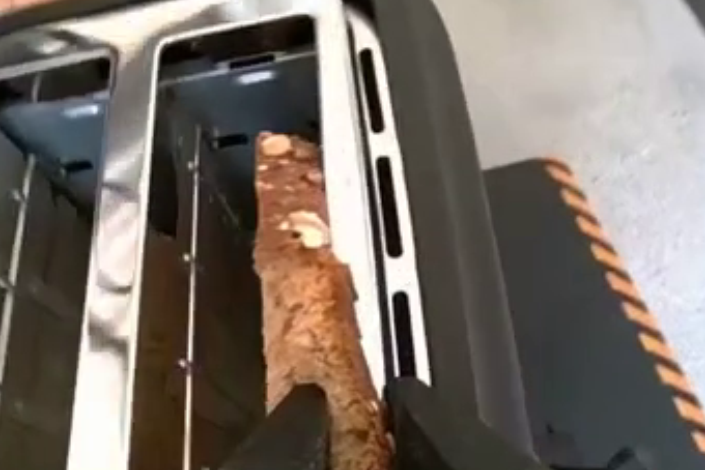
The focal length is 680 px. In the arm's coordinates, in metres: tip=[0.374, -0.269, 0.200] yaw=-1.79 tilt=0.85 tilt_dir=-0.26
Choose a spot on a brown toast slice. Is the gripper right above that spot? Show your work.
Brown toast slice: at (309, 311)
Spot straight below the gripper: (338, 422)
Gap right in the image ~ -0.004 m
Gap up in the image ~ 0.019 m
Image right, in the arm's axes = (cos(yaw), sin(yaw)) = (cos(-1.79), sin(-1.79)) = (-0.217, -0.976)
Image up, in the arm's axes = (-sin(yaw), cos(yaw)) = (0.976, -0.217)
Move = gap right * image right + gap up * image up = -0.004 * (-0.217, -0.976) + 0.019 * (0.976, -0.217) = (0.019, 0.000) m
Goal = tip + move = (0.374, -0.269) + (0.019, 0.000) = (0.393, -0.269) m
Distance to move = sqrt(0.019**2 + 0.000**2) = 0.019 m
Lined up (within 0.02 m)? 0.019 < 0.02, so yes
